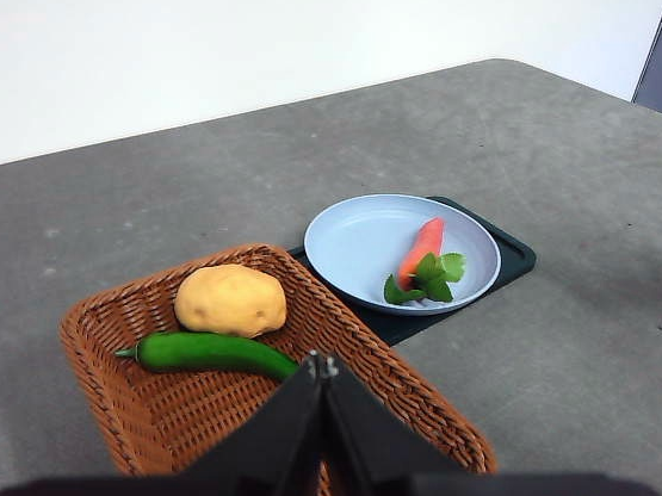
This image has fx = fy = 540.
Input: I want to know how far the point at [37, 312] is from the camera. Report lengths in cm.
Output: 50 centimetres
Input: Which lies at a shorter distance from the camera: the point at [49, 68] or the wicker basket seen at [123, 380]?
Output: The wicker basket seen at [123, 380]
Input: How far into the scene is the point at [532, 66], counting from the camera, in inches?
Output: 44 inches
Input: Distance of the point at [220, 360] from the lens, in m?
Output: 0.42 metres
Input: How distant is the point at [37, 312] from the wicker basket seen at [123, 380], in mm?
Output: 148 millimetres
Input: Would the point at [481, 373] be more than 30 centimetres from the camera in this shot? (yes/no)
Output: Yes
